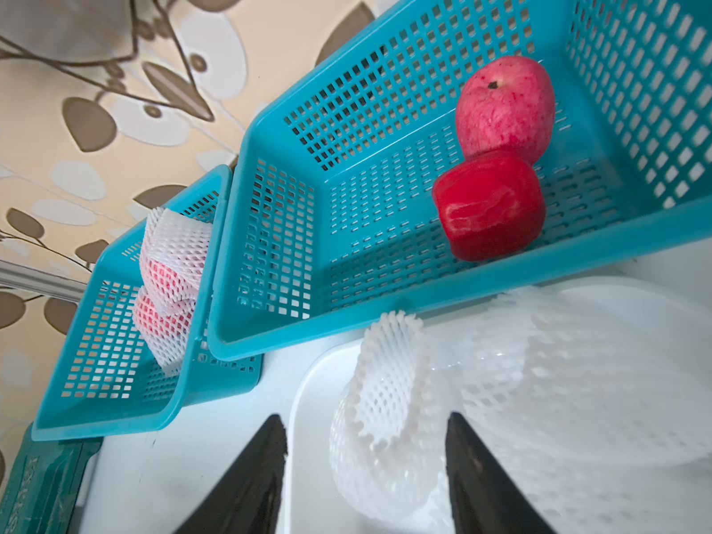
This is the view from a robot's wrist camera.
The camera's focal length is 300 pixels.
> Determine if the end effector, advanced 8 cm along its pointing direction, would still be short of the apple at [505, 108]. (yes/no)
yes
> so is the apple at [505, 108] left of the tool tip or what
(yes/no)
no
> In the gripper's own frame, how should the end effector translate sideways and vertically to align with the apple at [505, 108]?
right: 9.9 cm, up: 8.4 cm
